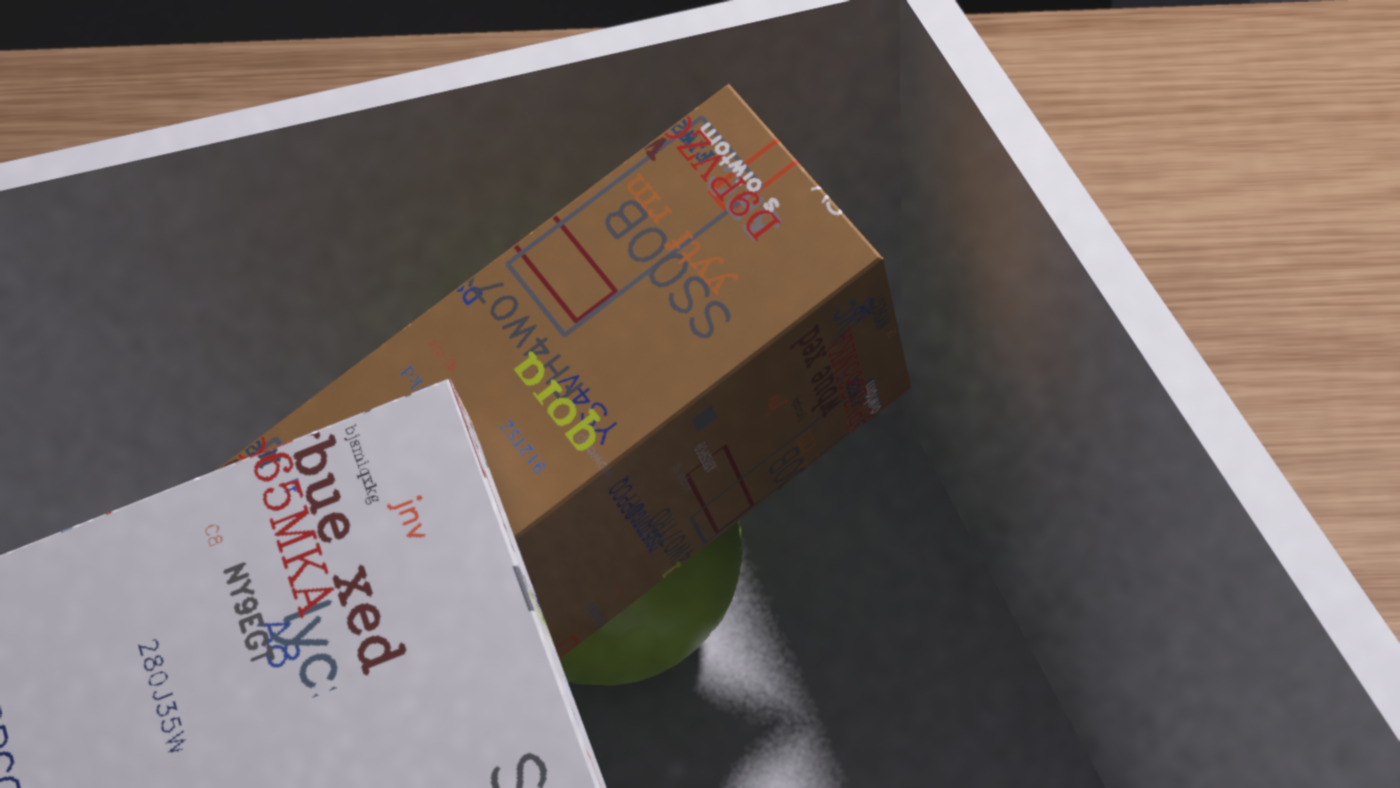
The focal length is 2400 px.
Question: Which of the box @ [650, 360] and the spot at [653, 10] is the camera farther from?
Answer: the spot at [653, 10]

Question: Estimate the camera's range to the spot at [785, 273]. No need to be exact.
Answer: 23 in

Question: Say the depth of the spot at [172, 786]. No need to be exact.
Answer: 21 in

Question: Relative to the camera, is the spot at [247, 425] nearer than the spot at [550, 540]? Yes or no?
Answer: no

